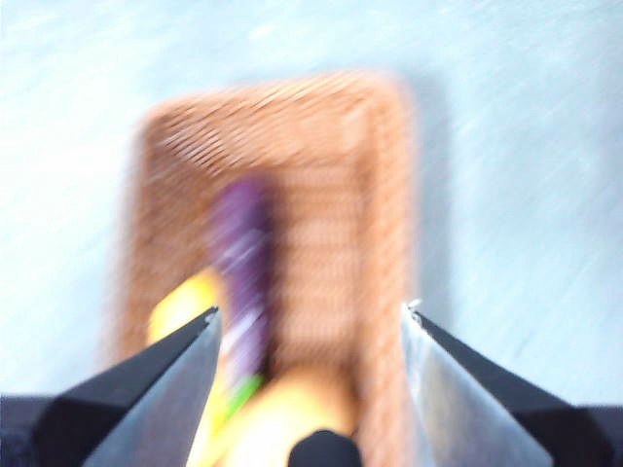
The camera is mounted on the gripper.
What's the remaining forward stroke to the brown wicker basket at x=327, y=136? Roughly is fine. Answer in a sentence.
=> To be level with the brown wicker basket at x=327, y=136, the gripper must still advance 189 millimetres.
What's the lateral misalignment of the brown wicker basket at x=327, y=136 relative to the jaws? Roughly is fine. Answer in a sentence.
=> Laterally, the brown wicker basket at x=327, y=136 lies away from the gripper tips by 6 millimetres right.
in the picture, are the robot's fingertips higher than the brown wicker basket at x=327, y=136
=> No.
